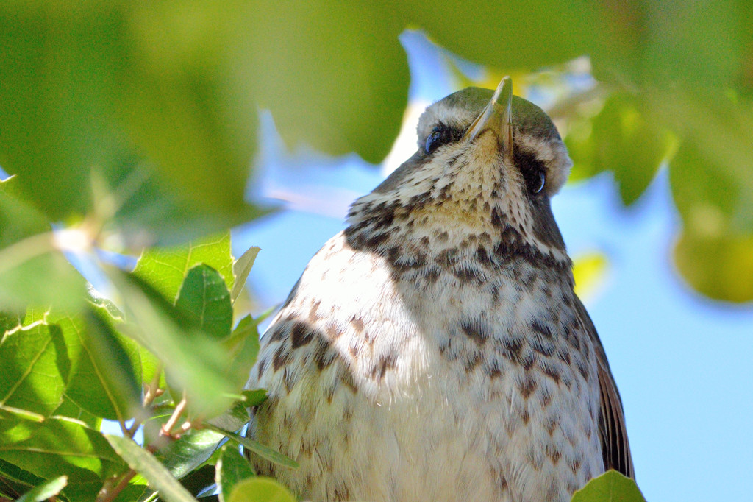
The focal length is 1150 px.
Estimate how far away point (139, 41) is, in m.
0.22
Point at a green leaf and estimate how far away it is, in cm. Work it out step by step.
Location: (176, 345)
Edge pixels: (112, 270), (227, 405)
Size in the image = √((227 - 112)² + (405 - 270)²) = 177 px
Physical size ≈ 3.5 cm
Distance from the camera = focal length · physical size / size in the image = 1150 · 3.5 / 177 = 22.7 cm
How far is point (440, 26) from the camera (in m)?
0.22
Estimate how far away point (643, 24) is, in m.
0.22
